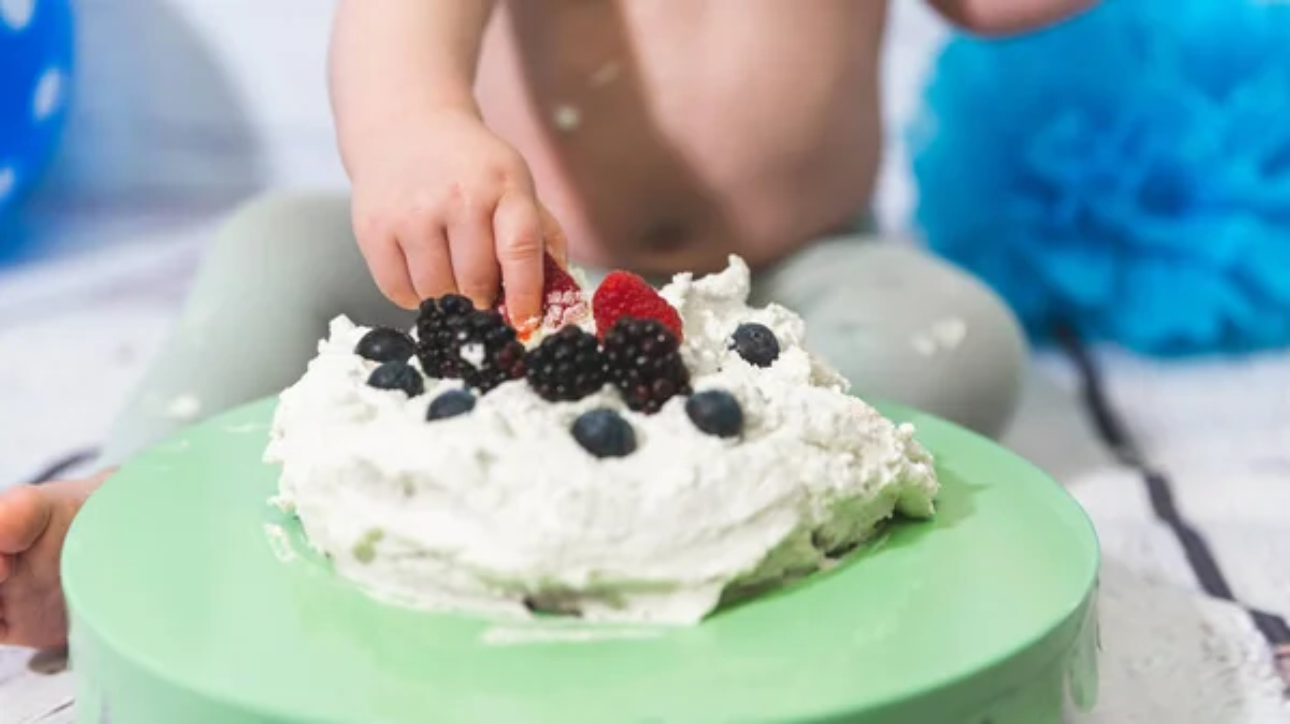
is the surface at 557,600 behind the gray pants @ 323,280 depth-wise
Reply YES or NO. NO
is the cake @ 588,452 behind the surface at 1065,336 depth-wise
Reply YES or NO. NO
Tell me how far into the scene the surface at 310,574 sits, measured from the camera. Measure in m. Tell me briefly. From the lens, the surface at 310,574 is about 0.552 m away.
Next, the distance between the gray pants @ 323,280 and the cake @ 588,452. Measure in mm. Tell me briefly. The 3D distance between the gray pants @ 323,280 and the cake @ 588,452 comes to 251 mm.
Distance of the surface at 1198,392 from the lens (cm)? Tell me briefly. Seen from the camera, the surface at 1198,392 lies at a depth of 88.7 cm.
